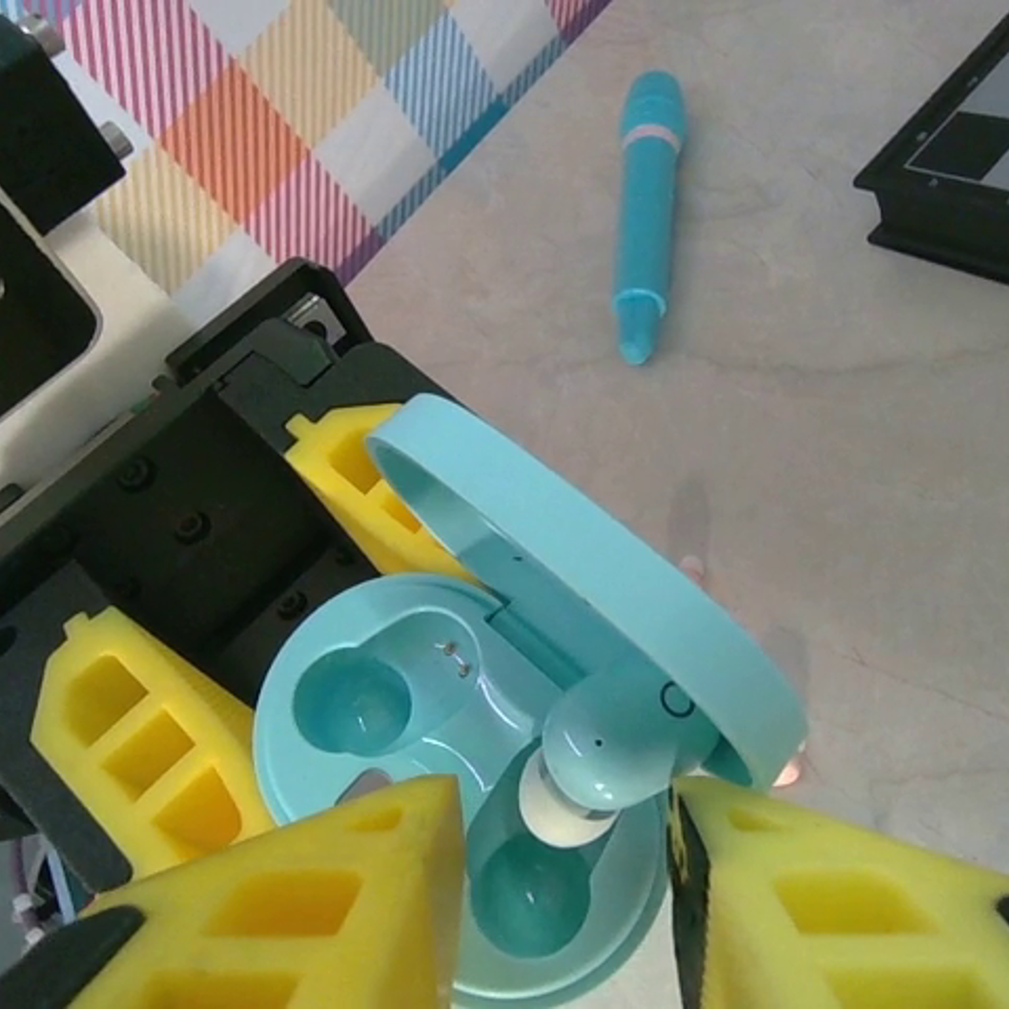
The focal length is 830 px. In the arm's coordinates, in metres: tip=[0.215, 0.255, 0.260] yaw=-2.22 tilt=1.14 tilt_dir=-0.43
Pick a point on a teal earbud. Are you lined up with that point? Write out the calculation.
Teal earbud: pixel (614, 747)
Spot straight below the gripper: (564, 818)
Gap right in the image ≈ 0.010 m
Gap up in the image ≈ 0.004 m
Image right, in the arm's axes = (cos(yaw), sin(yaw)) = (cos(-2.22), sin(-2.22)) = (-0.605, -0.797)
Image up, in the arm's axes = (-sin(yaw), cos(yaw)) = (0.797, -0.605)
Move = gap right × image right + gap up × image up = 0.010 × (-0.605, -0.797) + 0.004 × (0.797, -0.605) = (-0.003, -0.010) m
Target = tip + move = (0.215, 0.255) + (-0.003, -0.010) = (0.212, 0.245) m
Distance to move = √((-0.003)² + (-0.010)²) = 0.010 m
Lined up (within 0.02 m)? 0.010 < 0.02, so yes
